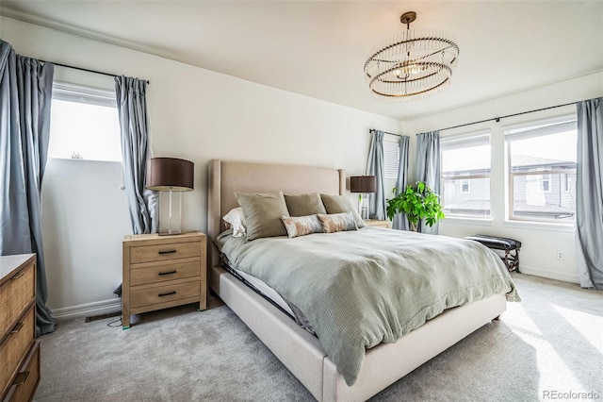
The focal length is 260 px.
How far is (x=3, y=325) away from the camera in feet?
3.57

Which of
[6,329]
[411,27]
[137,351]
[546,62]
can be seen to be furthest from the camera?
[546,62]

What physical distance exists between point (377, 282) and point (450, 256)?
83 cm

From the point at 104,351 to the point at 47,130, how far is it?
6.24 feet

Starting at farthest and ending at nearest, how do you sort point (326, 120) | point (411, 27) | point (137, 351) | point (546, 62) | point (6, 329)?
1. point (326, 120)
2. point (546, 62)
3. point (411, 27)
4. point (137, 351)
5. point (6, 329)

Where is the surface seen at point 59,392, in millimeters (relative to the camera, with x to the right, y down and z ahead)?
(-1364, 1077, 1444)

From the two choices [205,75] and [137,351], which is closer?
[137,351]

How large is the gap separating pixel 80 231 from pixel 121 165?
2.35ft

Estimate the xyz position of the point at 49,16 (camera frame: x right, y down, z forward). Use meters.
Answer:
(-2.13, -1.56, 2.16)

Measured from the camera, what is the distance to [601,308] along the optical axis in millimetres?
2547

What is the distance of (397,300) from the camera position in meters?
1.42

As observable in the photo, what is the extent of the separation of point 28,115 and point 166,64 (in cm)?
132

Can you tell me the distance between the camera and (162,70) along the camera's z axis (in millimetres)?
2818

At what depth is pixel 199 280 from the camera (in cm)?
249

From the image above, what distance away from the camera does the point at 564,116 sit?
342 cm

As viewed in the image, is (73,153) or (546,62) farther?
(546,62)

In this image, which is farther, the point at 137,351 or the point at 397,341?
the point at 137,351

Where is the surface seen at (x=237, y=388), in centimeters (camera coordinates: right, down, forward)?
(-37, 109, 149)

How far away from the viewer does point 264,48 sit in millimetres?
2641

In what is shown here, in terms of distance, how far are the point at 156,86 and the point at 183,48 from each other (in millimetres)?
499

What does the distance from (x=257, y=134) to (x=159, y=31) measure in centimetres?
146

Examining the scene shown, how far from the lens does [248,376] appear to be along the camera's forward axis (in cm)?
158

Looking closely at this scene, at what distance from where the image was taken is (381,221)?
167 inches
